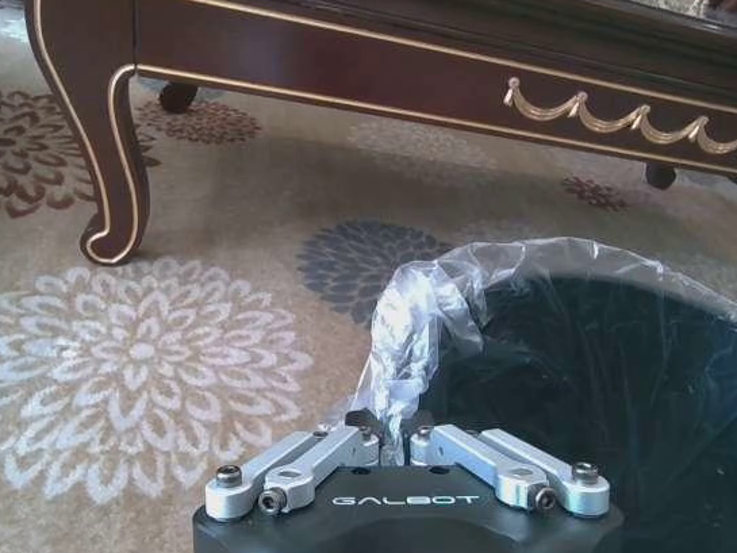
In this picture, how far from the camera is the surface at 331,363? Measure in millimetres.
That's 774 millimetres.
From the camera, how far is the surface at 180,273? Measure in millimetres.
It's about 857 millimetres away.
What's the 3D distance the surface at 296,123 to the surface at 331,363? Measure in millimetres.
They're about 930 millimetres apart.
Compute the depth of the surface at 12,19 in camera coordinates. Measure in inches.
The surface at 12,19 sits about 66.1 inches away.
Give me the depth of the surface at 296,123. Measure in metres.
The surface at 296,123 sits about 1.506 metres away.
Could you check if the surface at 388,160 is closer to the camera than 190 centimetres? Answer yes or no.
Yes
